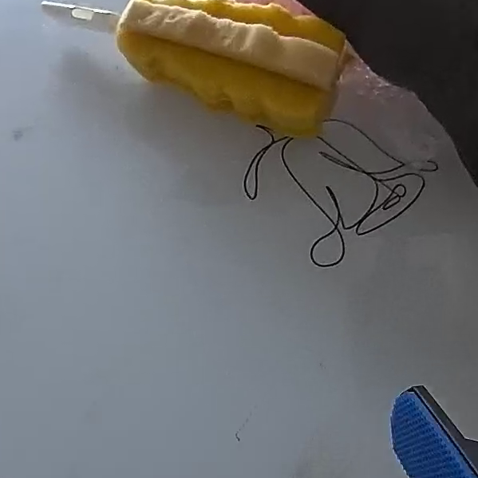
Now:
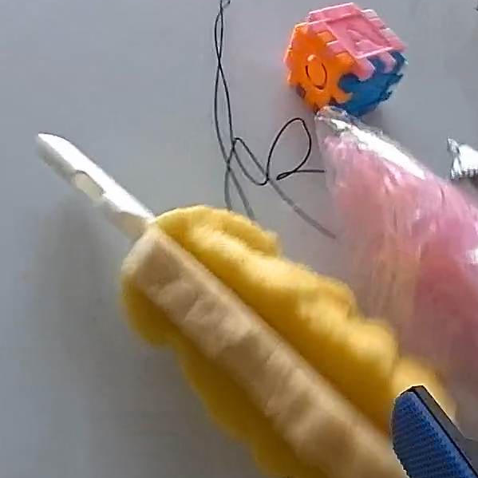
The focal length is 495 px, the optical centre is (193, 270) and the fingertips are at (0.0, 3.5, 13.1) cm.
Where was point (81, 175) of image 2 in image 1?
[66, 8]
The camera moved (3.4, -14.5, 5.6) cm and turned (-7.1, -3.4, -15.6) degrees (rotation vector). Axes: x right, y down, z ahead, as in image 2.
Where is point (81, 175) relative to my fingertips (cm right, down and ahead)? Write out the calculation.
Same point in image 1: (66, 8)
Lens distortion: too large to triangulate
Depth ~ 18.3 cm
Right of the camera ~ -4.3 cm
Down from the camera ~ -3.6 cm
From the fingertips = (right, down, depth) - fingertips = (-4.3, -3.6, 18.3) - (0.0, 3.5, 13.1) = (-4.3, -7.1, 5.2) cm
Between the fingers? no
